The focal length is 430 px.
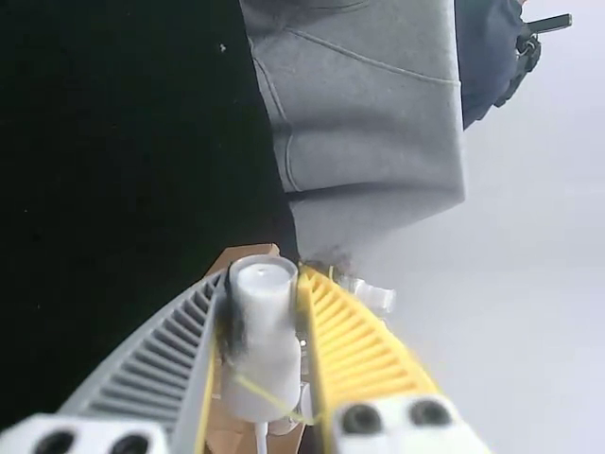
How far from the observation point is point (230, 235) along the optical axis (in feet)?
1.310

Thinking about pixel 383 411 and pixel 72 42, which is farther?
pixel 72 42

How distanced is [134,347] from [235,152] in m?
0.355

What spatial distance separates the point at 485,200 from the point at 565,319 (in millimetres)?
318

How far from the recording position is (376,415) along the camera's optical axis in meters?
0.077

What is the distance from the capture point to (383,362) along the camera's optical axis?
0.091 meters

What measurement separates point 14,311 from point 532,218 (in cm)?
107.0

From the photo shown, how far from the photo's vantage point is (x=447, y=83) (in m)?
0.549

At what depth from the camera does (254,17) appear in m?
0.677

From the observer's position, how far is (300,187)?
739 millimetres

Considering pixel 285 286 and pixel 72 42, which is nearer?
pixel 285 286

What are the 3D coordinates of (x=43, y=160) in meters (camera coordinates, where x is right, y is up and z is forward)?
(-0.136, 0.034, 0.234)

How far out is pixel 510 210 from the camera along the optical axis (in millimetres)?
1030

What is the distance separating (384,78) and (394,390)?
58.8 cm

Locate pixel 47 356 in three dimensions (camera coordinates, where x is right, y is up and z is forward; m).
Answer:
(-0.124, -0.067, 0.217)

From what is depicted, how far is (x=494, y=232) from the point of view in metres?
1.037

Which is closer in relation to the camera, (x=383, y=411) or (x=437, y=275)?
(x=383, y=411)

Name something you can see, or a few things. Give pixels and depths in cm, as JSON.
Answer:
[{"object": "pale wall", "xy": [539, 246], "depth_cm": 100.9}]
